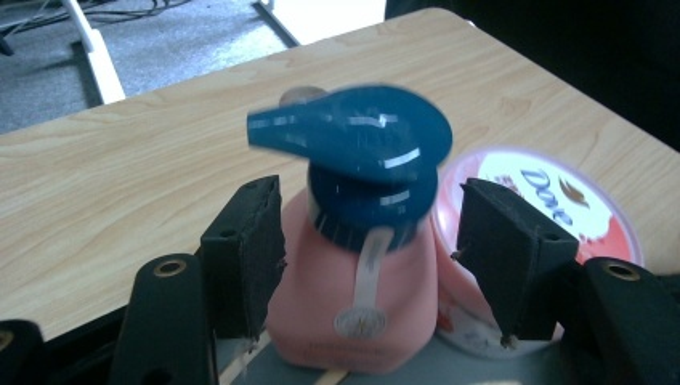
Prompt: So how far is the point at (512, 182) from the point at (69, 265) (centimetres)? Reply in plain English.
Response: That's roughly 25.8 centimeters.

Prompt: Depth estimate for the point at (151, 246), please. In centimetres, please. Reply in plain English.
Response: The depth is 22.1 centimeters.

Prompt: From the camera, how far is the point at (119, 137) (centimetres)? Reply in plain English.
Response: Roughly 27.5 centimeters from the viewpoint.

